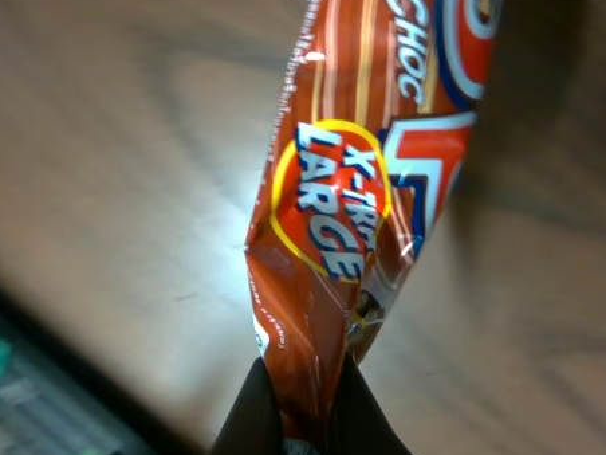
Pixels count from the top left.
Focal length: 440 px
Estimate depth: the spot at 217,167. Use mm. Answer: The camera is 183 mm from the spot at 217,167.
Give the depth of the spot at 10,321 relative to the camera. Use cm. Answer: Roughly 23.2 cm.
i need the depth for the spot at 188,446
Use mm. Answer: Roughly 230 mm.
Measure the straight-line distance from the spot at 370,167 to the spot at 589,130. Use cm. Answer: About 10.1 cm apart.
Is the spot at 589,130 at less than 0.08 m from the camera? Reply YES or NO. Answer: NO.
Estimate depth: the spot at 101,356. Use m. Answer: Maybe 0.233 m.
